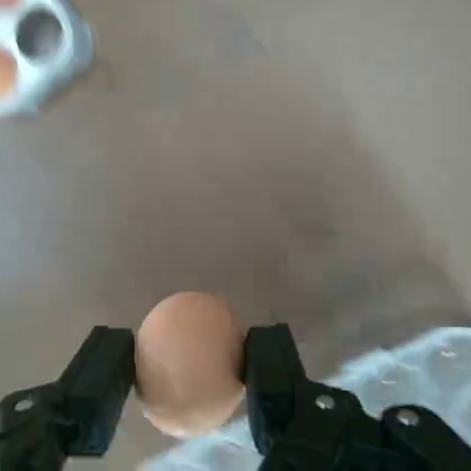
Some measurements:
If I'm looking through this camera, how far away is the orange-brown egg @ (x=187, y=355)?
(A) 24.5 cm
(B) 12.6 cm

B

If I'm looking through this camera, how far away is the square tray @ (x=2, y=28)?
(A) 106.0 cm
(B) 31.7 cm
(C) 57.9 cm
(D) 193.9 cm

B

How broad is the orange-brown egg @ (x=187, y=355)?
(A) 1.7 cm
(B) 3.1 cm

B

